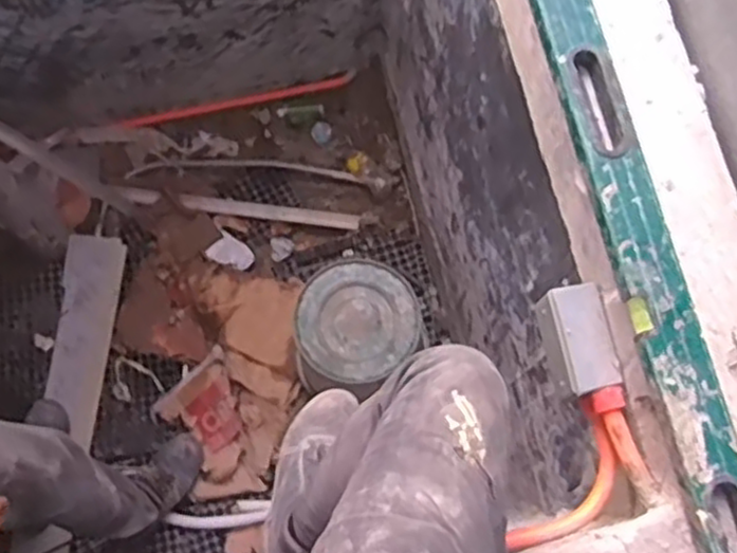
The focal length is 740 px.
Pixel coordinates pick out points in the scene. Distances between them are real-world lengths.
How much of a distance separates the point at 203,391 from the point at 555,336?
119.0 centimetres

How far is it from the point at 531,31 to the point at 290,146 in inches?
51.23

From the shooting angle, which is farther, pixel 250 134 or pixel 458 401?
pixel 250 134

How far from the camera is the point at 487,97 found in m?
1.115

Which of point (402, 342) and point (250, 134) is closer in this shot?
point (402, 342)

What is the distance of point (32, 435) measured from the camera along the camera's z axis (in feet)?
3.866

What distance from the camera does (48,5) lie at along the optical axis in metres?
1.609

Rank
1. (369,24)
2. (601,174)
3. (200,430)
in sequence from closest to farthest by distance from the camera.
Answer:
(601,174)
(200,430)
(369,24)

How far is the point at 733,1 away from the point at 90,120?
1706mm

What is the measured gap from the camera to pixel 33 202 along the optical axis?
170.4cm

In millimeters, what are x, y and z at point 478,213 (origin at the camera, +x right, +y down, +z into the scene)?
(192, -107, 1310)

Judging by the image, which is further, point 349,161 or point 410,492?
point 349,161

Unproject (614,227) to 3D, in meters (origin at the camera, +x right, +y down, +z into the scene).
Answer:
(0.243, -0.046, 0.735)

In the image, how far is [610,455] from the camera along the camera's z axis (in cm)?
79.5

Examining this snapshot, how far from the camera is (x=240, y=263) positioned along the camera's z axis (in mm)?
1952

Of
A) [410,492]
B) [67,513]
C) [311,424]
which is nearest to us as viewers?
[410,492]

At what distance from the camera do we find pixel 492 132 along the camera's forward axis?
1.123 m

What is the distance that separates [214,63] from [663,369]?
5.147 feet

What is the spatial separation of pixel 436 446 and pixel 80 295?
58.98 inches

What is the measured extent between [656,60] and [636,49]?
0.085 ft

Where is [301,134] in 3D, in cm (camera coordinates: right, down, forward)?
(-18.7, -38.9, 210.9)

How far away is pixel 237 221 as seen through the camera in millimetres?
1971

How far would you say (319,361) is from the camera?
146.9 centimetres
